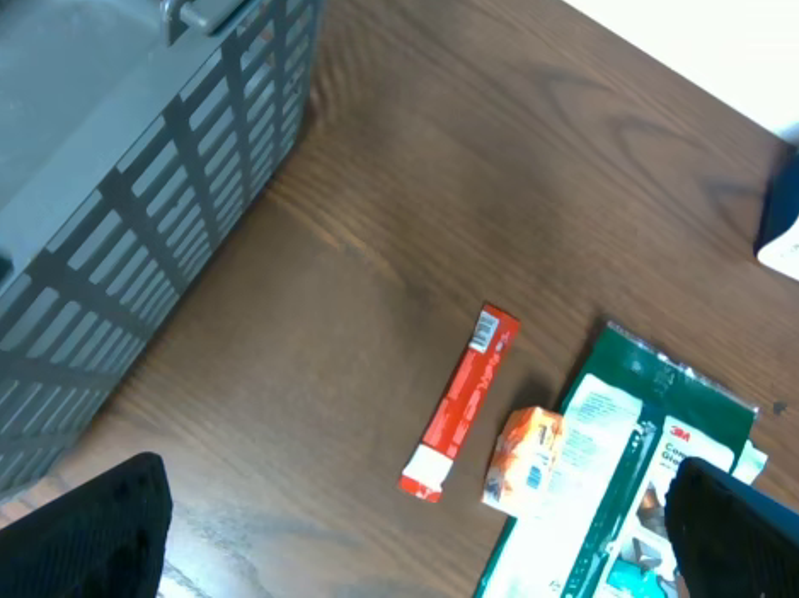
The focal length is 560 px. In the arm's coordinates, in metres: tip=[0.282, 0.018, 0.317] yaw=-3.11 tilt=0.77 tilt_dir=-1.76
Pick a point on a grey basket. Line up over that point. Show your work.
Grey basket: at (57, 264)
Where the gripper would land: (324, 461)
Offset right in the picture ≈ -0.112 m
Offset up in the picture ≈ 0.070 m
Picture right, in the arm's axes = (cos(yaw), sin(yaw)) = (cos(-3.11), sin(-3.11)) = (-1.000, -0.032)
Picture up, in the arm's axes = (-sin(yaw), cos(yaw)) = (0.032, -1.000)
Move = offset right · picture right + offset up · picture up = -0.112 · (-1.000, -0.032) + 0.070 · (0.032, -1.000) = (0.114, -0.066) m
Goal = tip + move = (0.282, 0.018) + (0.114, -0.066) = (0.396, -0.048) m
Length of the move = √(0.114² + (-0.066)²) = 0.132 m
Lined up before moving (within 0.02 m)? 0.132 ≥ 0.02, so no
